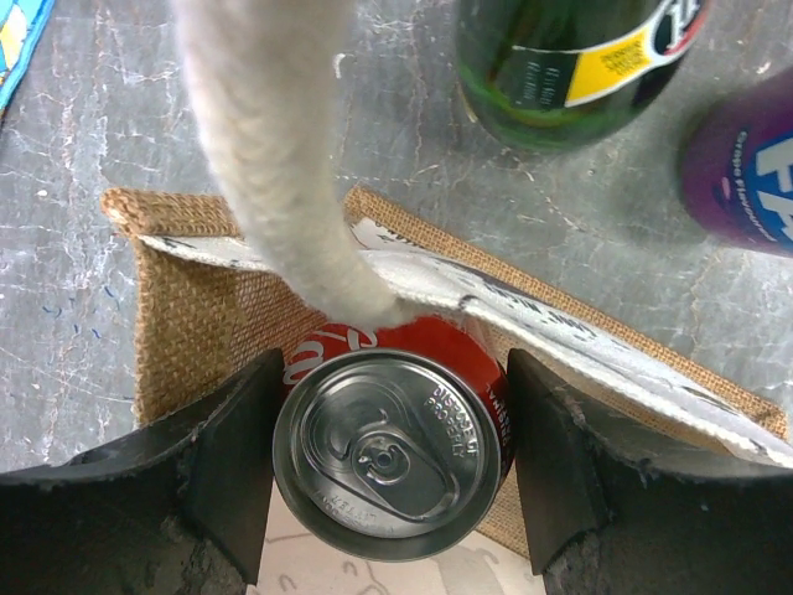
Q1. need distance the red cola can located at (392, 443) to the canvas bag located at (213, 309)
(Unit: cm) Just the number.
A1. 5.3

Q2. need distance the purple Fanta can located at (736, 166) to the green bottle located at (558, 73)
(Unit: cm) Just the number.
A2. 8.4

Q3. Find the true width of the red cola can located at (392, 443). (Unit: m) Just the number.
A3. 0.057

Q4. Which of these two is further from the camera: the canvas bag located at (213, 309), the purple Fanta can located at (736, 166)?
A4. purple Fanta can

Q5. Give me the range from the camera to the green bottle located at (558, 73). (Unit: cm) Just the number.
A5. 10.4

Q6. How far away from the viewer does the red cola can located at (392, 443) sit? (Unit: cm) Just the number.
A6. 11.1

